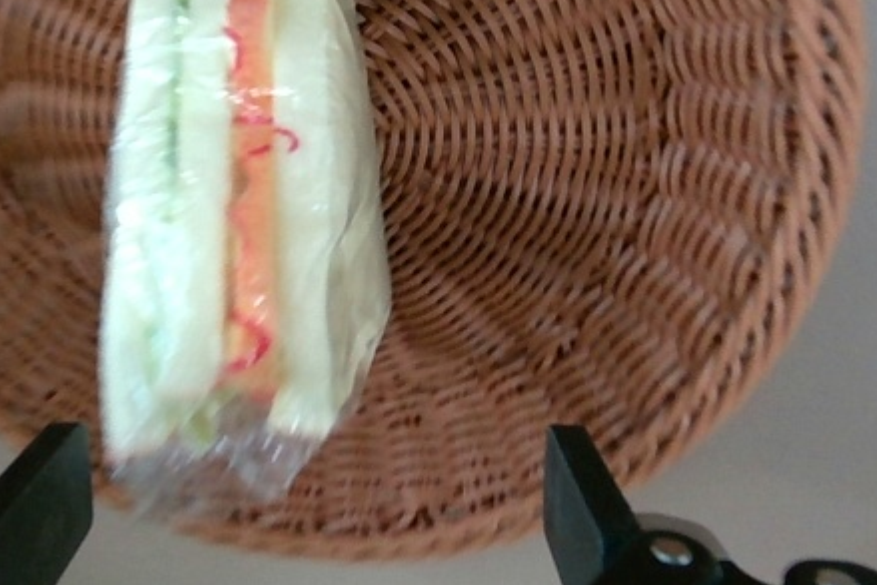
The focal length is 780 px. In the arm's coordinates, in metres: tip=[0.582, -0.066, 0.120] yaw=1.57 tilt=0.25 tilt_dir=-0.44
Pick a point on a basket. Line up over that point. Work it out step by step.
Basket: pixel (612, 36)
Spot straight below the gripper: (323, 436)
Offset right in the image ~ 0.073 m
Offset up in the image ~ 0.063 m
Image right, in the arm's axes = (cos(yaw), sin(yaw)) = (cos(1.57), sin(1.57)) = (0.001, 1.000)
Image up, in the arm's axes = (-sin(yaw), cos(yaw)) = (-1.000, 0.001)
Move = offset right * image right + offset up * image up = 0.073 * (0.001, 1.000) + 0.063 * (-1.000, 0.001) = (-0.063, 0.073) m
Goal = tip + move = (0.582, -0.066) + (-0.063, 0.073) = (0.519, 0.007) m
Distance to move = sqrt((-0.063)**2 + 0.073**2) = 0.096 m
Already lined up (within 0.02 m)? 0.096 >= 0.02, so no
